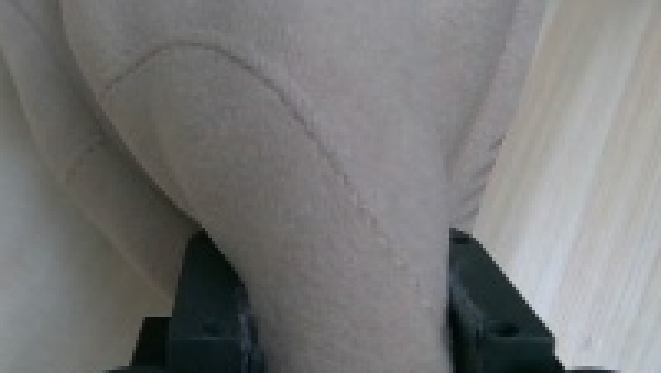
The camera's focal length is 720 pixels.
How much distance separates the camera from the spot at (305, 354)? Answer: Its depth is about 8.0 cm.
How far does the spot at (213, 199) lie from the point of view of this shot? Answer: About 8.9 cm from the camera.
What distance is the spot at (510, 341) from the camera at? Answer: Somewhere near 7.9 cm.
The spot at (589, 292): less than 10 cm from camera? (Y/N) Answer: N
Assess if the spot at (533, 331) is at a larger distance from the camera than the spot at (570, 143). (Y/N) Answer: N
